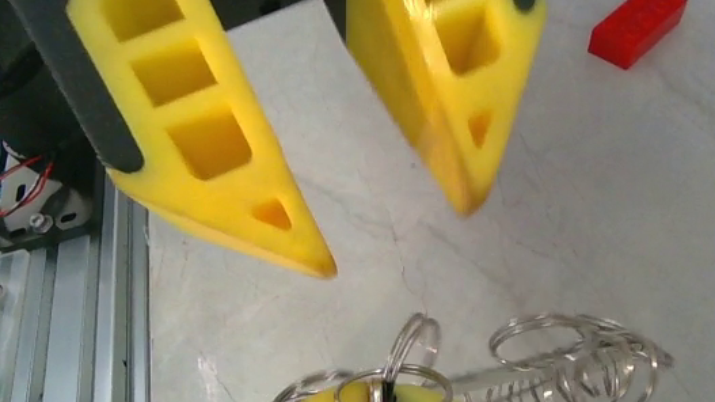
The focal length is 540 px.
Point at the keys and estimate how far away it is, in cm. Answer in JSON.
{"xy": [377, 399], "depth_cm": 8.1}
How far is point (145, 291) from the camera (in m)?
0.320
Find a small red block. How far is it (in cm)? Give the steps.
Location: (638, 23)
Edges: (620, 5), (654, 43)
Apparent size = √((654 - 620)² + (43 - 5)²) = 51 px
Actual size ≈ 3.5 cm
Depth = focal length × actual size / apparent size = 540 × 3.5 / 51 = 37.1 cm
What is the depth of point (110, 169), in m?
0.082
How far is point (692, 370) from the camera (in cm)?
24.9
